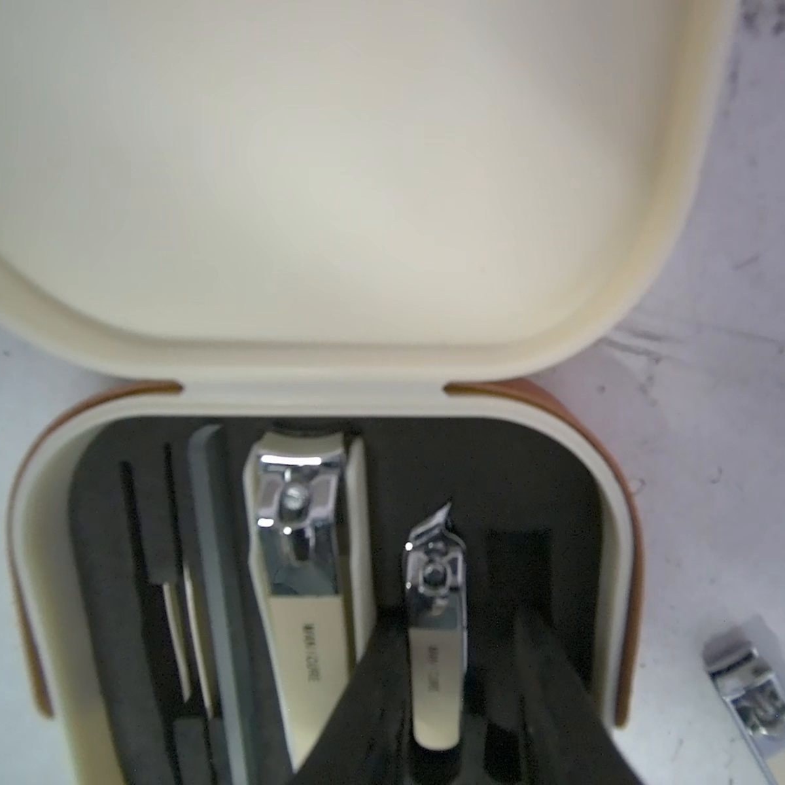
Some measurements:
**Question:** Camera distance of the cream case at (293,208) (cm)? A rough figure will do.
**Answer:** 6

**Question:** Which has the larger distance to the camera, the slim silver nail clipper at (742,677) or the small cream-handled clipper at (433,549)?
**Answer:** slim silver nail clipper

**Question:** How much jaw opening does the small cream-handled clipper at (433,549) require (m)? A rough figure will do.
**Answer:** 0.01

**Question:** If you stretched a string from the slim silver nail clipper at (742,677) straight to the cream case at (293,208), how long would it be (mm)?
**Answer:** 129

